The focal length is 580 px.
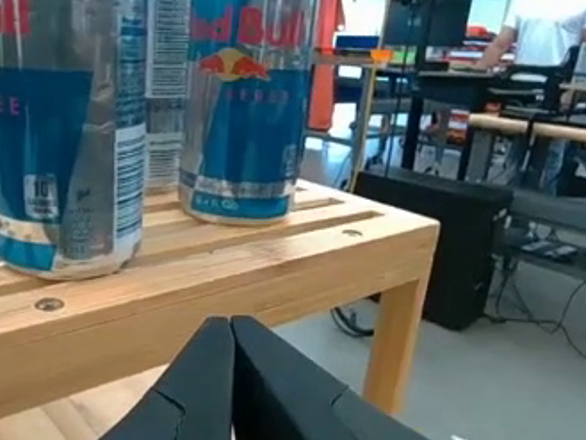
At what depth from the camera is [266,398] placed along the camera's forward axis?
7.8 cm

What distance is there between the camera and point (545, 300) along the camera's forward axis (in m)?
3.066

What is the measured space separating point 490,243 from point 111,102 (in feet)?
8.102

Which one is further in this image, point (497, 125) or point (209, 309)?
point (497, 125)

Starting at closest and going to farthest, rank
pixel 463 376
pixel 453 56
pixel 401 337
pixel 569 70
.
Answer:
1. pixel 401 337
2. pixel 463 376
3. pixel 569 70
4. pixel 453 56

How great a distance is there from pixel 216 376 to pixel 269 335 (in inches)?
0.78

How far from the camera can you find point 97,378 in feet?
0.551

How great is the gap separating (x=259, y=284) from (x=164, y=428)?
152 millimetres

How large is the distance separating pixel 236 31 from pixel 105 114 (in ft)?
0.266

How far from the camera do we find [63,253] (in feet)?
0.574

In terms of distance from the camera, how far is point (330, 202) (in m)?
0.318

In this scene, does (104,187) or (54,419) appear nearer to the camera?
(104,187)

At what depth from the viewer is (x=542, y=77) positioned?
3.007 m

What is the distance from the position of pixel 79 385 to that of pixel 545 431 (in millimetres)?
2084

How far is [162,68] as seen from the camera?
0.268 m

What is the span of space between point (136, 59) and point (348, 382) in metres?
1.961

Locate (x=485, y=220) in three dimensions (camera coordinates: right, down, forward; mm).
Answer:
(738, 3, 2450)

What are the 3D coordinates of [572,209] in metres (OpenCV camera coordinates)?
(1.116, -0.040, 2.599)

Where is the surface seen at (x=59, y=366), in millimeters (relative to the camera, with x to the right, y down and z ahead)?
(-68, 43, 157)

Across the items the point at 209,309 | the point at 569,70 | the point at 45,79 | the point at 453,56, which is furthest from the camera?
the point at 453,56

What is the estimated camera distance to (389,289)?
1.007ft

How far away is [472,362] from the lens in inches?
92.56

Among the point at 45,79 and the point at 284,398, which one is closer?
the point at 284,398
